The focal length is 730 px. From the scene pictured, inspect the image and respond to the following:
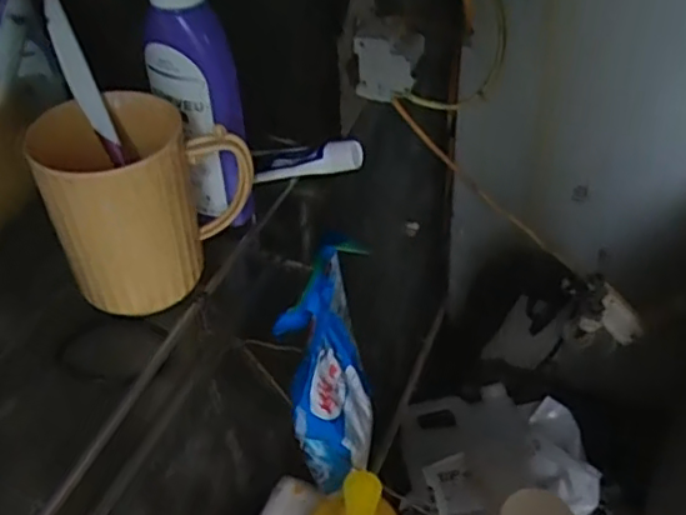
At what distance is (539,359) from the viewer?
1.641 meters

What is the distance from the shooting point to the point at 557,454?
1.419 meters

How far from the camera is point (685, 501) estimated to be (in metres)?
1.494

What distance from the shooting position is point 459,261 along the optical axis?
146.6 centimetres

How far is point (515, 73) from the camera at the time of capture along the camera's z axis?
1179 mm

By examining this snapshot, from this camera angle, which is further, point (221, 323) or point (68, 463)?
point (221, 323)

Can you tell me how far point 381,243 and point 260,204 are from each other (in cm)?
63.3

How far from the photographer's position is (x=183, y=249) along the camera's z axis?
428 millimetres

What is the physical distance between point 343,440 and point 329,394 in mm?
46

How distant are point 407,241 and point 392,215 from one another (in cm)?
8.7

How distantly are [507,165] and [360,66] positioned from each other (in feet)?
2.099

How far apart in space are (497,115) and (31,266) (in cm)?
97.4

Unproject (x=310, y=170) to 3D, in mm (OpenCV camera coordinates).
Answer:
(-22, -59, 498)

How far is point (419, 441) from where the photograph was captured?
143.7 cm

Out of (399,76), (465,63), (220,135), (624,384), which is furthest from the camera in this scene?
(624,384)

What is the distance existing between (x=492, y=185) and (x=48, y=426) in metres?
1.066

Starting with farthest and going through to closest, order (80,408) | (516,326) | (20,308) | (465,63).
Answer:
1. (516,326)
2. (465,63)
3. (80,408)
4. (20,308)

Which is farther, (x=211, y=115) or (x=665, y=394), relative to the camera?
(x=665, y=394)

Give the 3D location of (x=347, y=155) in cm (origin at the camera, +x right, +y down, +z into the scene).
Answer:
(0.3, -6.9, 49.0)

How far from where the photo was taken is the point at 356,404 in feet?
2.189

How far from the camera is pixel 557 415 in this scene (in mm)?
1536

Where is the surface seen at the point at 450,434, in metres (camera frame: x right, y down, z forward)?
(0.211, 0.348, 1.431)

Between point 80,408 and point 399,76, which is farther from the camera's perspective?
point 399,76
